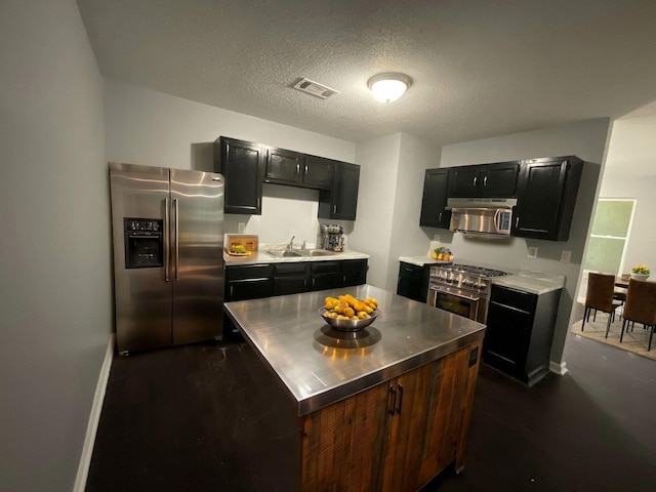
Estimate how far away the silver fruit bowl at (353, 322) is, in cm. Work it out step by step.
Edge pixels: (319, 312), (379, 314)
True span ≈ 29.7 cm
Span in the image = √((379 - 319)² + (314 - 312)²) = 60 px
Focal length ≈ 270 px
Depth = focal length · true span / span in the image = 270 · 29.7 / 60 = 133.7 cm
